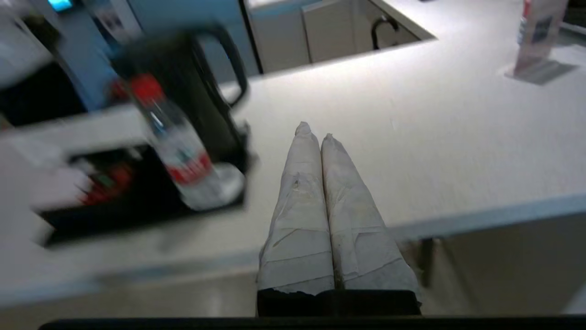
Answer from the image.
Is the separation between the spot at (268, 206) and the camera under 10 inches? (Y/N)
N
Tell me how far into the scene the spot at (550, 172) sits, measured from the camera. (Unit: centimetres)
Roughly 39.4 centimetres.
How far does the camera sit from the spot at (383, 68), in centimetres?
Depth: 73.2 centimetres.
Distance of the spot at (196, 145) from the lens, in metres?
Estimated at 0.421 metres.
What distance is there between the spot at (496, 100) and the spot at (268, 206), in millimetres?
Straight line: 458 millimetres.
